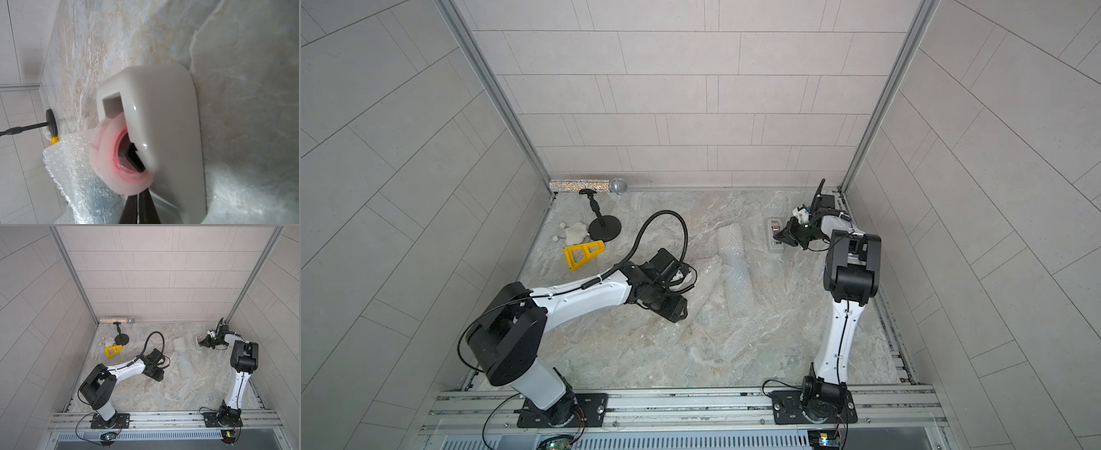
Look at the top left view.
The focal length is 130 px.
How far away does point column 146, row 48 sit from the point where this was shot? Use m. No need to be exact. About 0.12 m
Of the two, point column 90, row 12 and the grey tape dispenser @ column 168, row 116, which is closest to the camera? The grey tape dispenser @ column 168, row 116
If I'm looking through this camera, how far away is the pink-cored tape roll @ column 105, row 155? Use m. No need to be exact. About 0.07 m
distance camera point column 173, row 197
Use m. No need to be exact. About 0.08 m
Nearer to camera: point column 171, row 143, or point column 42, row 196? Point column 171, row 143
Depth estimate for point column 196, row 141, please. Use m. No need to be exact. About 0.09 m
Distance from camera to point column 36, row 139: does it exceed 0.3 m? Yes
